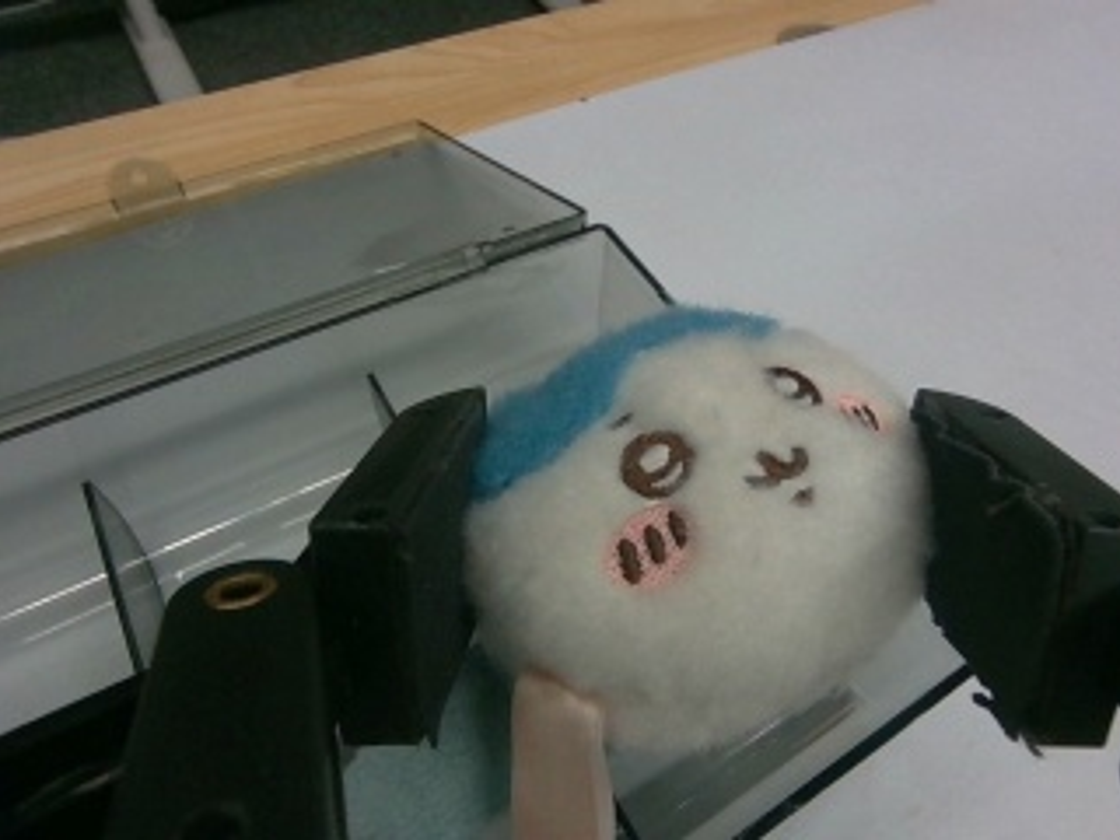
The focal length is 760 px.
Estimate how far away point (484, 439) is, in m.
0.088
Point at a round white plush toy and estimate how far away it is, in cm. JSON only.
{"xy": [694, 526], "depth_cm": 7.2}
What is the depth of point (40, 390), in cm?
14.2
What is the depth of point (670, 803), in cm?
14.7
